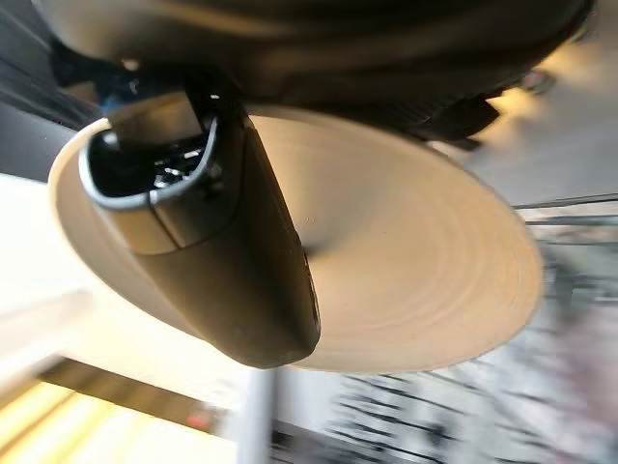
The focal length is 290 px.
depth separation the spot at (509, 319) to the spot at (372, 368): 7.7 cm
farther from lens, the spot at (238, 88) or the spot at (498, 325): The spot at (498, 325)
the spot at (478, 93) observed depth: 6.3 cm
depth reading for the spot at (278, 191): 6.7 cm
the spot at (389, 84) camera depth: 6.9 cm
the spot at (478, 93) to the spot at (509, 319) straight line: 12.1 cm
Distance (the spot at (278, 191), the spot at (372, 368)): 19.3 cm
